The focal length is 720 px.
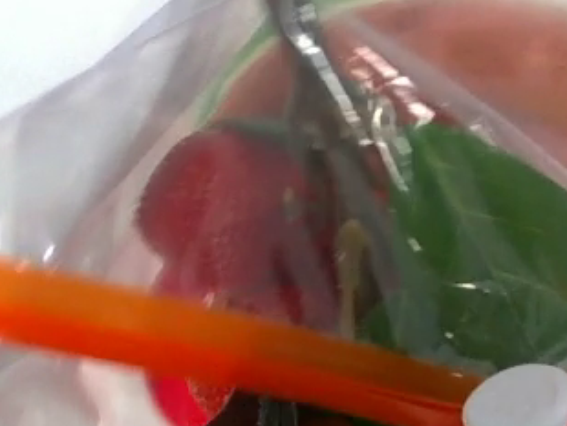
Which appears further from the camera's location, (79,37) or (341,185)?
(79,37)

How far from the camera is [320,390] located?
0.107m

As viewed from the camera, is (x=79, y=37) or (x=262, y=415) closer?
(x=262, y=415)

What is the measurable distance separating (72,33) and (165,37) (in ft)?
0.204

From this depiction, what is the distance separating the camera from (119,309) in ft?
0.338

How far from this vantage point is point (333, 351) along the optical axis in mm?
110

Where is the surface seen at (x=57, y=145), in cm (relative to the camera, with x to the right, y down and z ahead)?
(-11.7, -3.5, 37.6)

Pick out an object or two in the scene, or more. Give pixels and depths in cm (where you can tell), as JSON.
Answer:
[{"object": "white slider", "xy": [520, 406], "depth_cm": 10.9}, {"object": "strawberry", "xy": [224, 198]}]

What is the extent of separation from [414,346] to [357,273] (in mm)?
19

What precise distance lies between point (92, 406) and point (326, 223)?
0.225m

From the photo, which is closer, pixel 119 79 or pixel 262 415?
pixel 262 415

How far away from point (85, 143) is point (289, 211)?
0.238 m

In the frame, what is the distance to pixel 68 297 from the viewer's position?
0.102 metres

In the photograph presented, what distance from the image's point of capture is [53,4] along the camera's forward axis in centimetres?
40.6

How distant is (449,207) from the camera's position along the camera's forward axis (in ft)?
0.532

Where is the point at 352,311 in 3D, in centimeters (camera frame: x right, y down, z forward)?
(1.4, 2.0, 14.7)

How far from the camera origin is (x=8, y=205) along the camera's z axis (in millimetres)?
377

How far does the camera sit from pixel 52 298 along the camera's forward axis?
0.101 meters
